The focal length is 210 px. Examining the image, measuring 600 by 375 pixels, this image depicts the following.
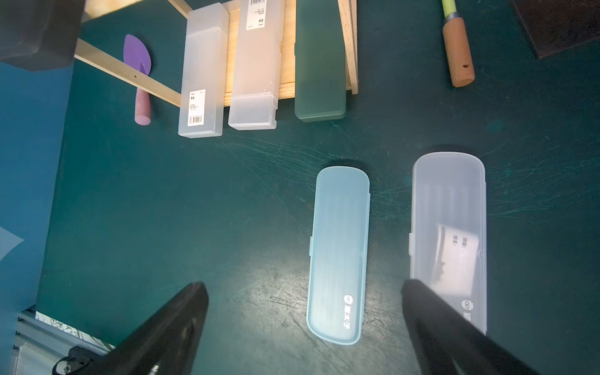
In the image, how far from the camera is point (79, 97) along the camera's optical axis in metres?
0.525

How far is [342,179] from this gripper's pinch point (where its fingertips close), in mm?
213

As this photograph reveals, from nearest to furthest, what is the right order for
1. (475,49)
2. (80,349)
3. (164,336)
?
(164,336) < (475,49) < (80,349)

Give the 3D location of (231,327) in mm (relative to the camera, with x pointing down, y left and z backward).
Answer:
(224, 109, -337)

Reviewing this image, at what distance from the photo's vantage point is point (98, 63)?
0.825 feet

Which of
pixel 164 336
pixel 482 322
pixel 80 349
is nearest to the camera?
pixel 164 336

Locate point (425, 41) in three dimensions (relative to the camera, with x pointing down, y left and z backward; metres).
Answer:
(-0.179, -0.176, -0.294)

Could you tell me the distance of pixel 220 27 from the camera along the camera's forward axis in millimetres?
353

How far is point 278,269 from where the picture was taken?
12.77 inches

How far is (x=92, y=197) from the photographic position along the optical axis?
472 mm

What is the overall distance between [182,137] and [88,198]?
11.12 inches

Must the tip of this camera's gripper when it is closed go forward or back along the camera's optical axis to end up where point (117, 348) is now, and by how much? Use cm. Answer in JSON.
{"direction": "back", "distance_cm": 3.7}

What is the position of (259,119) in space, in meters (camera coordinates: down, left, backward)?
(-0.080, 0.058, -0.306)

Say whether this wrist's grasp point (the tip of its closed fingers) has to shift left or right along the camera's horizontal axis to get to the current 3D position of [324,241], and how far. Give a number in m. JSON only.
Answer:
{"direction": "right", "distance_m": 0.034}

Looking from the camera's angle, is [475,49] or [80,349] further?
[80,349]

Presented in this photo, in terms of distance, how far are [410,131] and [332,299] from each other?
23.8cm

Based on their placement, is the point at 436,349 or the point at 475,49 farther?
the point at 475,49

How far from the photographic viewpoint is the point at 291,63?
33.2cm

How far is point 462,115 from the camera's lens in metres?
0.273

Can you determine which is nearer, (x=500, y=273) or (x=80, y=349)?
(x=500, y=273)

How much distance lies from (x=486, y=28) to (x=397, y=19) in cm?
11.2

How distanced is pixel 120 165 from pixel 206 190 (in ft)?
0.772

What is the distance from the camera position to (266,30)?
1.054ft

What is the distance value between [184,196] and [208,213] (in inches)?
2.49

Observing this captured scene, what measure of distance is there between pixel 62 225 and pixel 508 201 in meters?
0.845

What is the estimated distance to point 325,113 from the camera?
281 millimetres

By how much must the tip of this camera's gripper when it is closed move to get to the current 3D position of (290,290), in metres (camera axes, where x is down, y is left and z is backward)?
(0.106, 0.014, -0.220)
